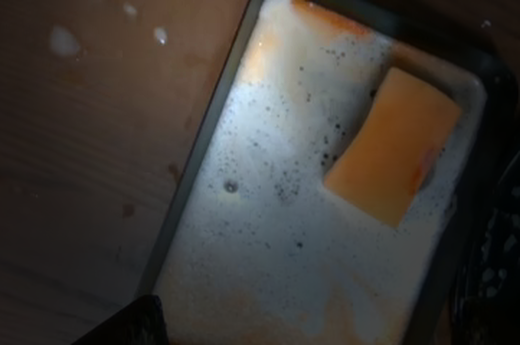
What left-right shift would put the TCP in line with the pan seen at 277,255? left by 2.2 cm
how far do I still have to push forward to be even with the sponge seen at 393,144 20.6 cm
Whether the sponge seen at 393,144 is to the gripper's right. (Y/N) Y
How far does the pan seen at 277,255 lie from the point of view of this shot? 32.0 cm
